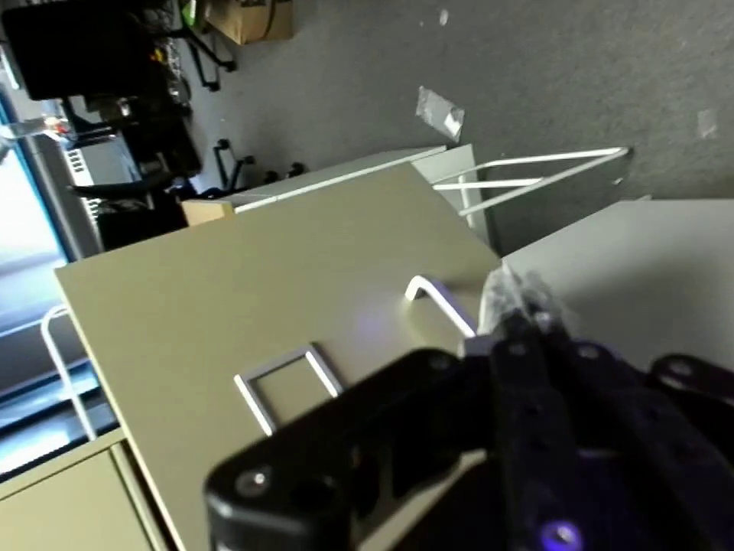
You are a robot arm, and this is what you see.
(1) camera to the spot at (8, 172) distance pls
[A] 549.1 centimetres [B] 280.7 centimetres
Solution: A
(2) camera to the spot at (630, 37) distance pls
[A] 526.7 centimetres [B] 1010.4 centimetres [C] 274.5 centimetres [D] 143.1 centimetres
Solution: D
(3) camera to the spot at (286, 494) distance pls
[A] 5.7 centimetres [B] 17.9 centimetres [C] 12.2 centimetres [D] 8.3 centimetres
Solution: D
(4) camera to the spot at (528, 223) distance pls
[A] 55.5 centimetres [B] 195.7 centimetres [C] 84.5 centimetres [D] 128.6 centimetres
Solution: B
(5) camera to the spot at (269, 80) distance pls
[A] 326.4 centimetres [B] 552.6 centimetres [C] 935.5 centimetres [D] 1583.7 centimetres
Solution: A
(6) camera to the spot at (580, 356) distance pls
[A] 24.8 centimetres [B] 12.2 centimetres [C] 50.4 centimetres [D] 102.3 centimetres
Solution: B
